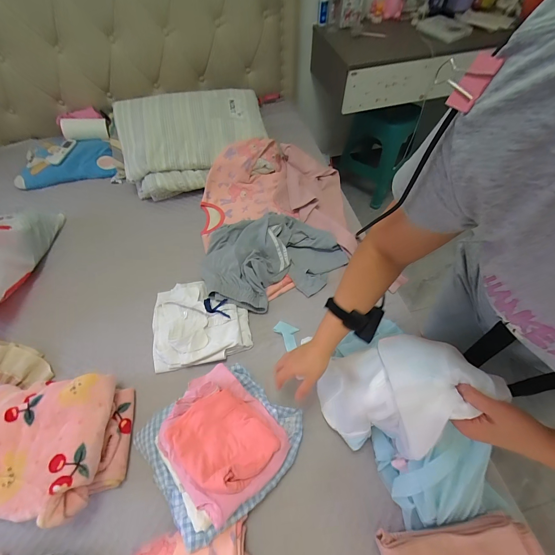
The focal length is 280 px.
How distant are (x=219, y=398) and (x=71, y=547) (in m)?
0.396

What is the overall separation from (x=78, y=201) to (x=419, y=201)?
3.963 feet

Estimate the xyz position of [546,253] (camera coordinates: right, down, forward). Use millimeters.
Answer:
(205, -18, 217)

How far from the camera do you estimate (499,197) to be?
0.216 m

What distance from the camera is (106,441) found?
22.50 inches

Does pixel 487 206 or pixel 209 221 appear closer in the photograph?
pixel 487 206

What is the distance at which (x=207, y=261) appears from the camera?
0.838 meters

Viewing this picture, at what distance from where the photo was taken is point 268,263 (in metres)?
0.856

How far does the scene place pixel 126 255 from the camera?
1.045m

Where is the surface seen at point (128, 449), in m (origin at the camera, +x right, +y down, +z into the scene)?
(-0.333, 0.384, 0.599)

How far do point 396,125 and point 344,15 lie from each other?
59.9cm

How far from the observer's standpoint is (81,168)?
1.126 metres

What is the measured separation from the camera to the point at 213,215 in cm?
102.8

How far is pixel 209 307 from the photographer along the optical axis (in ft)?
2.488

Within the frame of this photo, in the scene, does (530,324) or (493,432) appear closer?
(530,324)

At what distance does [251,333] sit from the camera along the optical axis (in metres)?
0.761

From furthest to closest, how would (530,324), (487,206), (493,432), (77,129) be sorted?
1. (77,129)
2. (493,432)
3. (530,324)
4. (487,206)

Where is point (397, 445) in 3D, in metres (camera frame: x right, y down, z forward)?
(0.227, 0.319, 0.520)

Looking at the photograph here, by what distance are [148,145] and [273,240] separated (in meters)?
0.554

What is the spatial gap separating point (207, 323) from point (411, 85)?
4.649 feet

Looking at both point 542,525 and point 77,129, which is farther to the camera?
point 77,129

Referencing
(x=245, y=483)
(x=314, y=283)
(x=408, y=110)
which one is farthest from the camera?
(x=408, y=110)

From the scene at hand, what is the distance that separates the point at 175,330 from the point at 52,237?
60.0 centimetres
